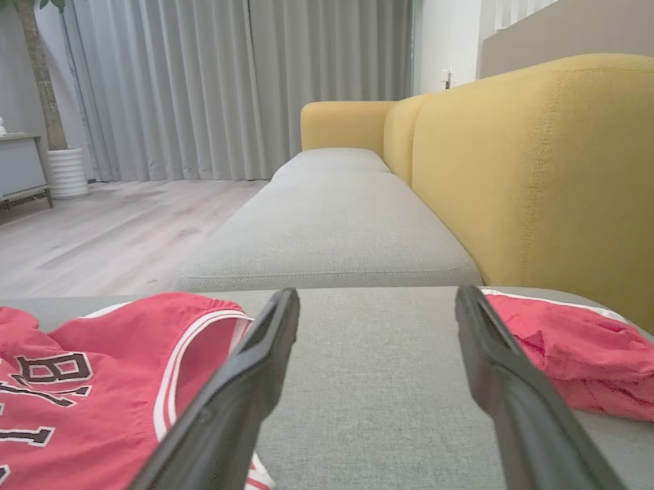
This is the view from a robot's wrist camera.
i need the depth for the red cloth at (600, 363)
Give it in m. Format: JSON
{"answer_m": 0.25}
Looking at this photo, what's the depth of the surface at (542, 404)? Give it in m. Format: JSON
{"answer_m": 0.07}
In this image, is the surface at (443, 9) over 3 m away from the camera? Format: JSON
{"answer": false}
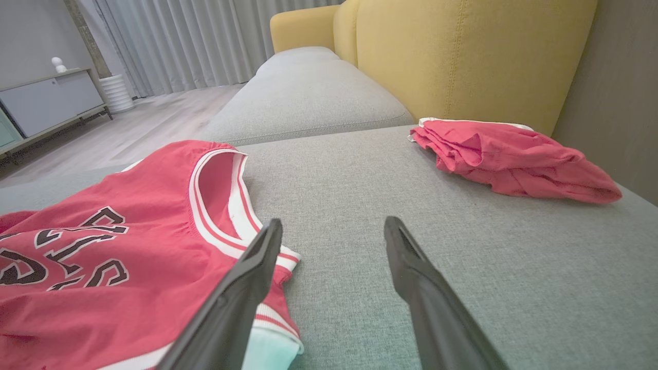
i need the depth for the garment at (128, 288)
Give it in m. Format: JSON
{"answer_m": 0.18}
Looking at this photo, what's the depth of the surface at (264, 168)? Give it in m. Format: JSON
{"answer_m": 0.32}
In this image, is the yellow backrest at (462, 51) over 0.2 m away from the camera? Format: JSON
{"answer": true}
